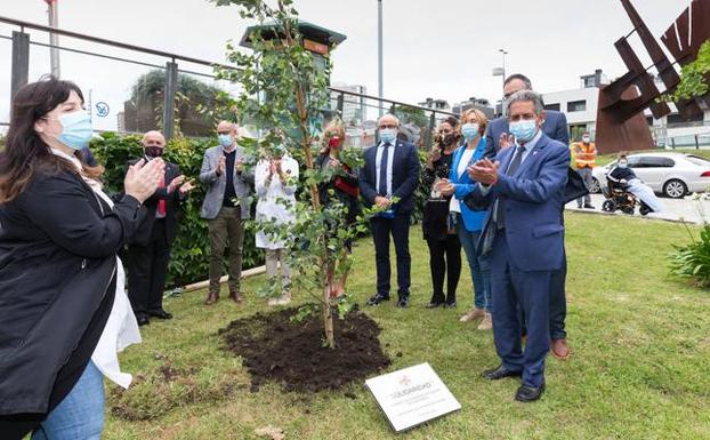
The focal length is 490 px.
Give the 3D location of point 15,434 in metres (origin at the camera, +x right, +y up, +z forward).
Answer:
(-1.15, -0.72, 1.65)

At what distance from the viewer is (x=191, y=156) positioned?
643 cm

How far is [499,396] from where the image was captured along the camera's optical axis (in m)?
3.41

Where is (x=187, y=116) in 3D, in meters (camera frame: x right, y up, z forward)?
(-2.41, 1.50, 7.03)

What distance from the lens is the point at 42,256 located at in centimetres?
173

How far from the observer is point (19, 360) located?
1582 mm

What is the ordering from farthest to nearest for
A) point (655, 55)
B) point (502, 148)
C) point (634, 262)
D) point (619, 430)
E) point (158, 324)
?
point (655, 55)
point (634, 262)
point (158, 324)
point (502, 148)
point (619, 430)

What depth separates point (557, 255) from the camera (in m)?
3.26

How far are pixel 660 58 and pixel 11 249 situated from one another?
25664mm

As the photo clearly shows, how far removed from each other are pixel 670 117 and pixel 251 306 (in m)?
67.4

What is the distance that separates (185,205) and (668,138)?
49.4m

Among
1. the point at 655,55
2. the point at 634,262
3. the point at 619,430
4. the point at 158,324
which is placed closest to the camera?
the point at 619,430

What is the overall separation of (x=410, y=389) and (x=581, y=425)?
3.52 ft

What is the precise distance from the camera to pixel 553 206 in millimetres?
3305

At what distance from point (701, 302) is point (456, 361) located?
127 inches

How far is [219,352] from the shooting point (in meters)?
4.27

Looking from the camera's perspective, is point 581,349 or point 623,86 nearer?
point 581,349

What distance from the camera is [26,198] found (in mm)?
1715

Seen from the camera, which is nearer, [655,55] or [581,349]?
[581,349]

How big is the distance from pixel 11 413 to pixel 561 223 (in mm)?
3227

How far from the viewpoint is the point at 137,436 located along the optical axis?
9.90ft

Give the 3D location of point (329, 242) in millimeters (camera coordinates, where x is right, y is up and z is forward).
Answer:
(-204, -181, 3869)

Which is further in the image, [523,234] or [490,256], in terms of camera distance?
[490,256]
